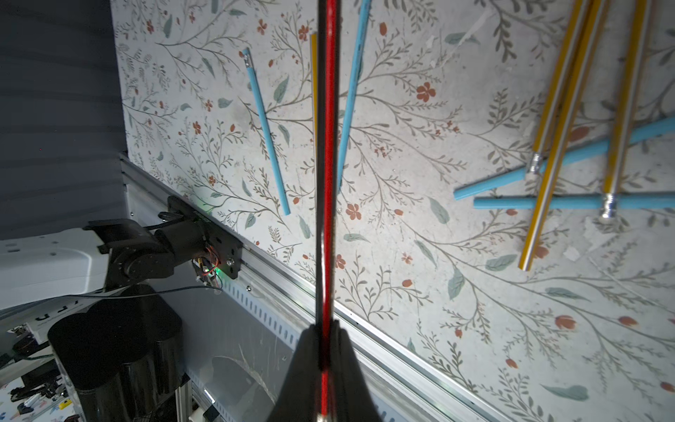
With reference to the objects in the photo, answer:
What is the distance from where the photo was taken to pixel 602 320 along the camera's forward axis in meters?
0.170

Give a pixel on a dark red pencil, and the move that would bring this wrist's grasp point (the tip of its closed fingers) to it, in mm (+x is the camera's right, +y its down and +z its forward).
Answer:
(329, 146), offset (0, -68, -23)

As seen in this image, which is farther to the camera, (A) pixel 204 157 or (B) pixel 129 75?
(B) pixel 129 75

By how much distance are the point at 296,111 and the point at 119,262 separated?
282 mm

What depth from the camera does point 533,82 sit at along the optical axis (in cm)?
16.1

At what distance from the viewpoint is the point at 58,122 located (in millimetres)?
444

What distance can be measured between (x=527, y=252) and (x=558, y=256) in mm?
24

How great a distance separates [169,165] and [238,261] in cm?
21.8

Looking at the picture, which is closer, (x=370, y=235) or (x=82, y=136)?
(x=370, y=235)

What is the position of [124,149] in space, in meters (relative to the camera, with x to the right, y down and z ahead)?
(-0.470, -0.123, 0.546)

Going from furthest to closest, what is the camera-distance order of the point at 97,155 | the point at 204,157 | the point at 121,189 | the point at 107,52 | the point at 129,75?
1. the point at 121,189
2. the point at 97,155
3. the point at 107,52
4. the point at 129,75
5. the point at 204,157

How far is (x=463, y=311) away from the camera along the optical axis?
219 millimetres

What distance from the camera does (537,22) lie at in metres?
0.153

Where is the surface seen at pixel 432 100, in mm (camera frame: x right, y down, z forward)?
(86, -81, 193)

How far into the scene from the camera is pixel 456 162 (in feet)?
0.639

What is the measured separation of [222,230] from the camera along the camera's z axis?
1.274 ft

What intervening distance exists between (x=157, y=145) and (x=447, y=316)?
52.2 cm

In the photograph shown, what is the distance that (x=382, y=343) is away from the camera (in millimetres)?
278
